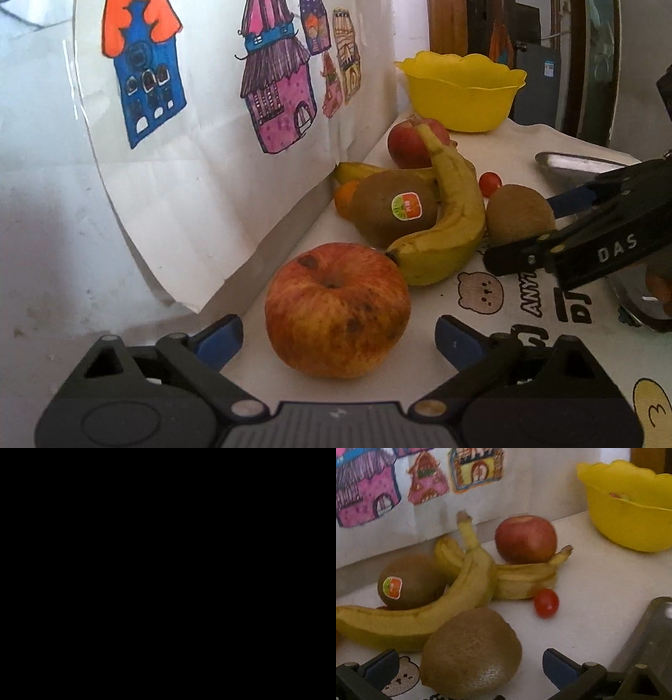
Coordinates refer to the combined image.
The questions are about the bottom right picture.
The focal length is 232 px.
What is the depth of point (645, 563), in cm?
26.0
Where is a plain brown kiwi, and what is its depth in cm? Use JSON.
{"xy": [469, 652], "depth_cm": 13.1}
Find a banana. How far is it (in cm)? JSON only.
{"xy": [412, 622], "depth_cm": 16.7}
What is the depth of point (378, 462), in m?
0.195
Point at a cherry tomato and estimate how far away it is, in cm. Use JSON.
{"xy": [545, 603], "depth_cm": 19.6}
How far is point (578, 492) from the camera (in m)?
0.380
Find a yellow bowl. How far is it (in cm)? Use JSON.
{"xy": [635, 506], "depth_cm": 21.7}
